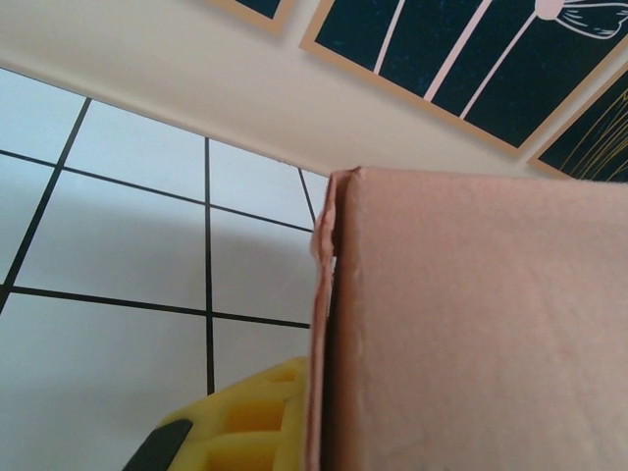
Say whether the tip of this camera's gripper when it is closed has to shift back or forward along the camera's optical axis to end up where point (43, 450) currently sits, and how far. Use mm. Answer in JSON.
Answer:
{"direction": "forward", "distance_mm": 56}

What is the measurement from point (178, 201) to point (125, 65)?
15.4 cm

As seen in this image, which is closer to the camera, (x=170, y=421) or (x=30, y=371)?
(x=170, y=421)

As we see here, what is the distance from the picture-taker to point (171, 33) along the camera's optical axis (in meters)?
0.332

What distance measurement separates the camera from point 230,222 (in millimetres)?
299

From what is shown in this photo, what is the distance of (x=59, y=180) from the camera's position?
0.807 ft

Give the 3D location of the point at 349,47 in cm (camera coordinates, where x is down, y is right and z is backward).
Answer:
(-18.2, 3.6, -37.1)

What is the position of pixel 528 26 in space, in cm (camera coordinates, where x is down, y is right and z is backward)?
(-21.3, 21.9, -38.9)

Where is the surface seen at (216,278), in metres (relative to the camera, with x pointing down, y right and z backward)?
(0.026, -0.062, -0.253)

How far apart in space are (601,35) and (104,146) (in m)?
0.503

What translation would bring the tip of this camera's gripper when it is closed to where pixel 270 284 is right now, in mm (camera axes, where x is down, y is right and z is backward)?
(-2, -31, -180)

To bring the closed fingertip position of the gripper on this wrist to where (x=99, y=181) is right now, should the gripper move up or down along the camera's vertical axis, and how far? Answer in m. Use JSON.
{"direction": "up", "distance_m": 0.073}

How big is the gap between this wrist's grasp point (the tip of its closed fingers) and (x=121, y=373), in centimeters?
13.2

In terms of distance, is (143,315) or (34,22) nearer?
(143,315)

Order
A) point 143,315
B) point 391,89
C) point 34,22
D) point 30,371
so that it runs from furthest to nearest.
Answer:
point 391,89 → point 34,22 → point 143,315 → point 30,371

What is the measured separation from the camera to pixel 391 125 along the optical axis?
0.438 metres

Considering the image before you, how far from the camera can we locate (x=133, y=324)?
0.668 feet

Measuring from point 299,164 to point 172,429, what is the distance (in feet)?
1.325

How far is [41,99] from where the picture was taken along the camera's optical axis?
0.949 ft

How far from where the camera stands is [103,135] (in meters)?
0.297

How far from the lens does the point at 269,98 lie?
389 millimetres

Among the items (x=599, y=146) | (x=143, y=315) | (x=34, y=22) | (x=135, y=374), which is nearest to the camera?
(x=135, y=374)

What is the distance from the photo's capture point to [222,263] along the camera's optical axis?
0.869ft

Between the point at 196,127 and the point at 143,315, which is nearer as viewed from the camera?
the point at 143,315

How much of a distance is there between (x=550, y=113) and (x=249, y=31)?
0.372 metres

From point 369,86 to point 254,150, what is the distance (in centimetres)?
13.9

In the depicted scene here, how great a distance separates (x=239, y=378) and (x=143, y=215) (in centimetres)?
12.7
